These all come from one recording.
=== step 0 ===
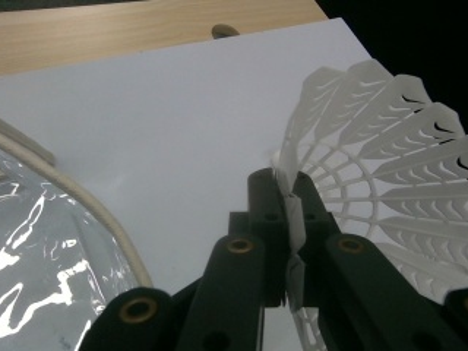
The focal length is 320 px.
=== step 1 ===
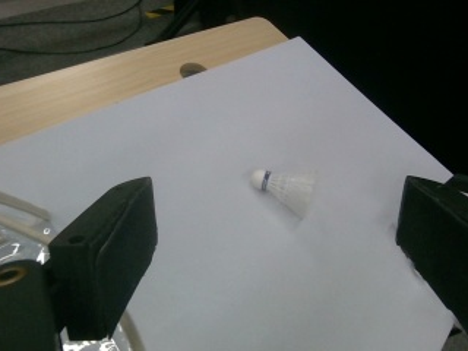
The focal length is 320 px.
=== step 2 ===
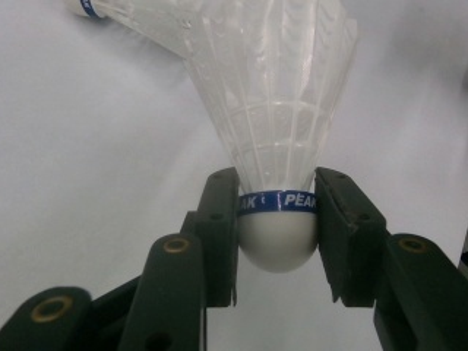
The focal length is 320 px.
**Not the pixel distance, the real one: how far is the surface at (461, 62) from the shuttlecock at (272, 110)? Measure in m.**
0.312

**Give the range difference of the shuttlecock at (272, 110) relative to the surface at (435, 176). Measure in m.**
-0.153

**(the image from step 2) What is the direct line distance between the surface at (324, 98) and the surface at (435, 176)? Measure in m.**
0.198

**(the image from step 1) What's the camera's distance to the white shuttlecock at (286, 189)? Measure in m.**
0.387

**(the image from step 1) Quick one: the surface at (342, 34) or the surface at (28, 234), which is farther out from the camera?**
surface at (342, 34)

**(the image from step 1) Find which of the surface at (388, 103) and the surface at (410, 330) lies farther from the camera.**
surface at (388, 103)

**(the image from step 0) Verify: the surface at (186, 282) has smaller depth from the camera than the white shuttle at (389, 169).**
No.

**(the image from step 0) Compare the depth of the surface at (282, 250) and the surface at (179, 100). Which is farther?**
surface at (179, 100)

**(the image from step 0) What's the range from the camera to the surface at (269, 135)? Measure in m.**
0.409

